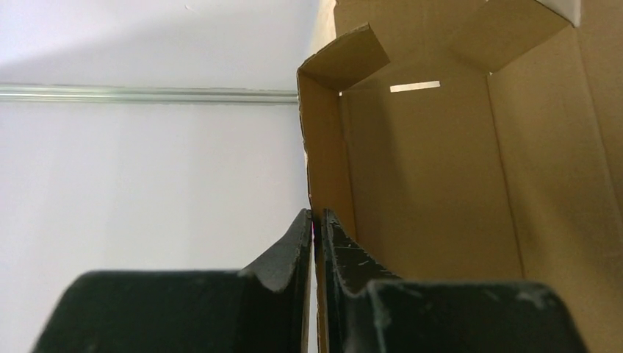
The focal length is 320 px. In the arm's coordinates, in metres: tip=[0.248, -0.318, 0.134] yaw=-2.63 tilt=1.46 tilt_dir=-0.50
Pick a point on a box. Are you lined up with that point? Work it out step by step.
Box: at (466, 162)
Going straight down, the gripper lands at: (319, 217)
Error right in the picture ~ -0.022 m, after correcting for the viewing angle (in raw pixels, the point is right of the landing spot)
Error up in the picture ~ 0.034 m
Picture right, in the arm's axes = (cos(yaw), sin(yaw)) = (cos(-2.63), sin(-2.63)) = (-0.872, -0.490)
Picture up, in the arm's axes = (-sin(yaw), cos(yaw)) = (0.490, -0.872)
Move = error right * picture right + error up * picture up = -0.022 * (-0.872, -0.490) + 0.034 * (0.490, -0.872) = (0.036, -0.019) m
New position = tip + move = (0.248, -0.318) + (0.036, -0.019) = (0.284, -0.337) m
Distance to move = sqrt(0.036**2 + (-0.019)**2) = 0.041 m
Lined up (within 0.02 m)? 0.041 >= 0.02, so no
